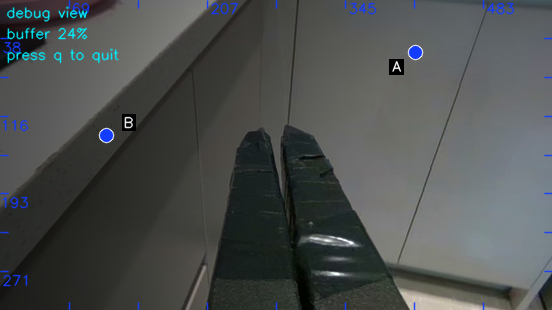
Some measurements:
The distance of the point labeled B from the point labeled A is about 65.7 centimetres.
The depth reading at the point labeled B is 26.9 centimetres.
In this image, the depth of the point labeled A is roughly 78.9 centimetres.
